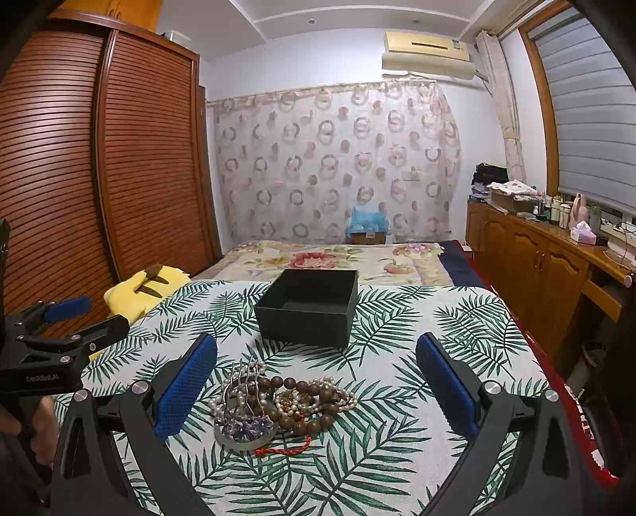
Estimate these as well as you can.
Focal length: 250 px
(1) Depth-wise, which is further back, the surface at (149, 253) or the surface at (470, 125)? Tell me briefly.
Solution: The surface at (470, 125), I'd say.
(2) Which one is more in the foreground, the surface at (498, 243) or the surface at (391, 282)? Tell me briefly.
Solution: the surface at (391, 282)
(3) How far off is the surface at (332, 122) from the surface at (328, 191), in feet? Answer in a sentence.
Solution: I'd say 2.1 ft.
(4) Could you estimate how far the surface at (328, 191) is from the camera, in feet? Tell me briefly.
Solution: 7.1 ft or so.
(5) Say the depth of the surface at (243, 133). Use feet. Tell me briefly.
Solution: About 6.7 ft from the camera.
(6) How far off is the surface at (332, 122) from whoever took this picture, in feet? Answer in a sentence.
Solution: That's 6.3 ft.
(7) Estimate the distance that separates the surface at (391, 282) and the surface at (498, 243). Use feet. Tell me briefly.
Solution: About 3.6 ft, straight-line.
